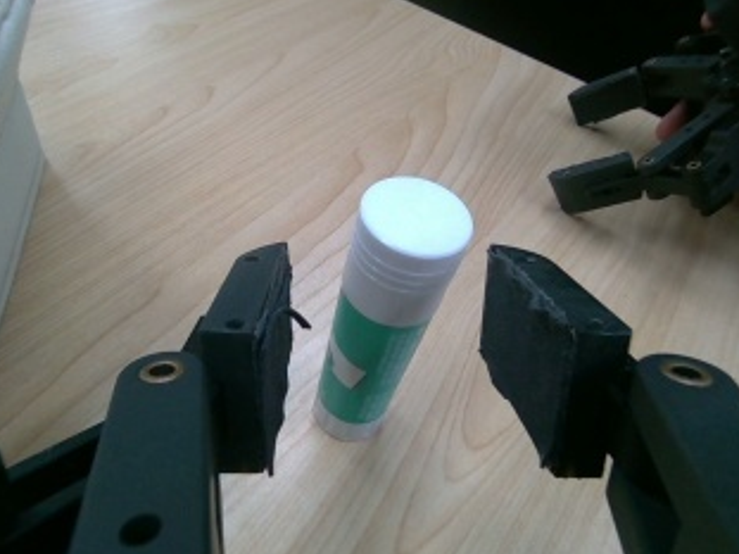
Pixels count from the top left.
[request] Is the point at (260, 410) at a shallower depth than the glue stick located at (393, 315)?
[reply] yes
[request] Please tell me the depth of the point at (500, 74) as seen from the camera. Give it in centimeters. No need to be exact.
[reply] It's about 37 centimeters away.
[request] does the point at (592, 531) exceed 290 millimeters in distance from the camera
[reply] no
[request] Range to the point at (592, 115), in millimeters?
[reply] Maybe 338 millimeters.
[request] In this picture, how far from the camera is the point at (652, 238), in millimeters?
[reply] Somewhere near 284 millimeters.
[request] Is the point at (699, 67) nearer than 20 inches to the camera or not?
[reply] yes
